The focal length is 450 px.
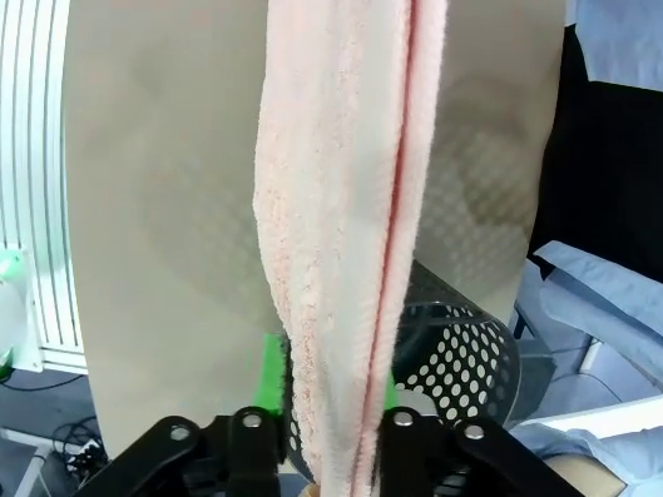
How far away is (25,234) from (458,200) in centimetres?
65.9

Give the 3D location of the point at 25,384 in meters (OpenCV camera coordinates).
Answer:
(-1.330, 0.610, 1.602)

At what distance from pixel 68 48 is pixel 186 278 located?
0.311m

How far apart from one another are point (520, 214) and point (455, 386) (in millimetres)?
238

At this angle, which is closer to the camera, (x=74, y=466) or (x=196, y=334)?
(x=196, y=334)

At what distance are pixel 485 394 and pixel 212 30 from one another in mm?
499

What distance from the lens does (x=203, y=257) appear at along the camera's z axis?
0.525 meters

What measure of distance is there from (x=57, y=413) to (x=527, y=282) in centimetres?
208.8

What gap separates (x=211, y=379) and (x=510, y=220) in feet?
1.491

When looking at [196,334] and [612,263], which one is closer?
[612,263]

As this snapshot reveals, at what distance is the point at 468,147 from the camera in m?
0.523

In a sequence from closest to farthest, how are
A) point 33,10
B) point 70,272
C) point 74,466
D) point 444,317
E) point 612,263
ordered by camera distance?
point 444,317 → point 612,263 → point 33,10 → point 70,272 → point 74,466

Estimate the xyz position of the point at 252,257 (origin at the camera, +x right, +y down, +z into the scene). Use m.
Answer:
(-0.094, 0.011, 0.534)

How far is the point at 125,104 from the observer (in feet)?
1.478

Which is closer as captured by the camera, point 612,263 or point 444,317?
point 444,317

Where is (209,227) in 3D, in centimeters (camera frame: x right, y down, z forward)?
(-14.1, -2.5, 51.4)

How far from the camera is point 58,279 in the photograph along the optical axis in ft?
2.144

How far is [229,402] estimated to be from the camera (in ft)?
1.978

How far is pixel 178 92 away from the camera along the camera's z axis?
0.456 meters

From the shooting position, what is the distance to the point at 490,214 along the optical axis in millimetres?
559

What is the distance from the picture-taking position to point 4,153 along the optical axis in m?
0.571

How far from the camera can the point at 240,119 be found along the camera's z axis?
0.476 metres

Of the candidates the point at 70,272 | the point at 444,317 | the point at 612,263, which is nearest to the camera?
the point at 444,317
